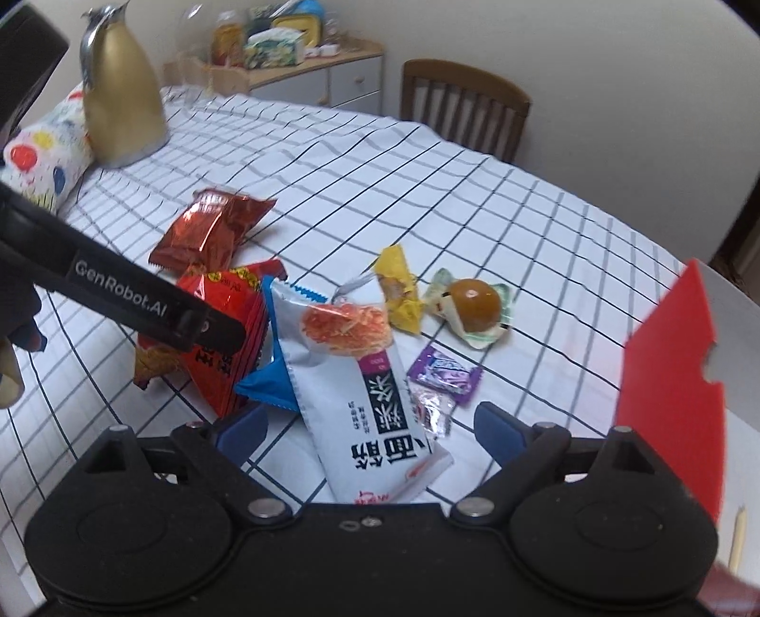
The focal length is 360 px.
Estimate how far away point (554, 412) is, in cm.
21.1
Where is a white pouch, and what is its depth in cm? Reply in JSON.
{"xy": [346, 373], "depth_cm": 15.9}
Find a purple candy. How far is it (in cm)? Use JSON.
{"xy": [433, 369], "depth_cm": 22.1}
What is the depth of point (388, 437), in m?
0.158
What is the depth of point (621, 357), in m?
0.242
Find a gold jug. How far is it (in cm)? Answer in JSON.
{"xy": [125, 116], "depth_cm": 36.4}
